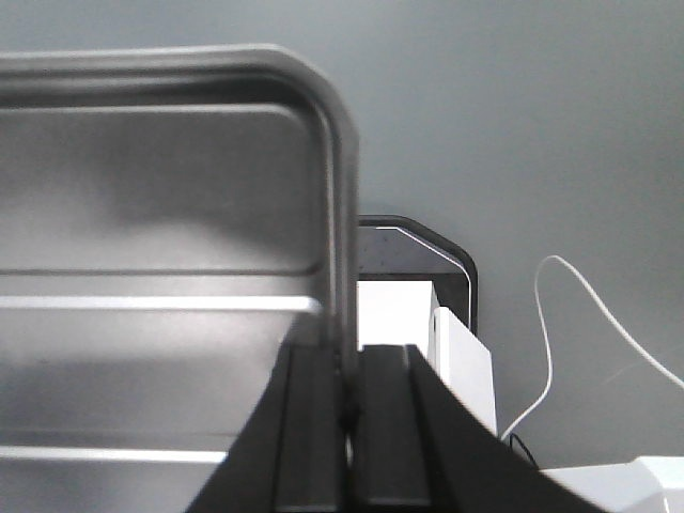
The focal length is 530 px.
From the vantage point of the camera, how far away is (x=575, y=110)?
91.6 cm

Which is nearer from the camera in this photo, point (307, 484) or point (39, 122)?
point (307, 484)

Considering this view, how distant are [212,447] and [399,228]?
3.022 ft

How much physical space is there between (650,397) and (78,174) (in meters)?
1.223

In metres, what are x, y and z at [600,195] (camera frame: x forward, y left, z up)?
(0.914, -0.451, 0.077)

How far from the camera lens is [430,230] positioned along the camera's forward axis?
3.486 feet

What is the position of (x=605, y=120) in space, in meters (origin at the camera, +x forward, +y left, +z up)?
(0.891, -0.448, 0.202)

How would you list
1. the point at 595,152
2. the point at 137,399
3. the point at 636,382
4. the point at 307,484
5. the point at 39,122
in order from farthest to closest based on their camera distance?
the point at 636,382 → the point at 595,152 → the point at 137,399 → the point at 39,122 → the point at 307,484

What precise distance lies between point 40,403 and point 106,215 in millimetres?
68

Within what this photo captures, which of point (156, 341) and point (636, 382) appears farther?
point (636, 382)

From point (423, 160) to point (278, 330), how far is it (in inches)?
33.28

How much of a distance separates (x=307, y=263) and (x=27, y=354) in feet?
0.292

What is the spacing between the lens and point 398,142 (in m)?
0.977

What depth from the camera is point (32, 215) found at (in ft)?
0.456

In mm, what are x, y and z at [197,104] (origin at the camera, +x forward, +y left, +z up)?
(122, 33, 31)

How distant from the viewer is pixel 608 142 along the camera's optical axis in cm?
88.9

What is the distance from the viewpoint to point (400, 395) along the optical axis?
0.338 ft

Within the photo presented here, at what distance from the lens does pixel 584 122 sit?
2.928ft

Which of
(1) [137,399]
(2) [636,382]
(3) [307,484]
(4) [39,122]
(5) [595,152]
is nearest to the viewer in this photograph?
(3) [307,484]

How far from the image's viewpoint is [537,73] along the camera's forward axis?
3.786ft

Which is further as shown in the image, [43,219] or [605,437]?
[605,437]

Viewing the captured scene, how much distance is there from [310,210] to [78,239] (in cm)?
6.3

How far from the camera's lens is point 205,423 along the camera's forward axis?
6.30 inches
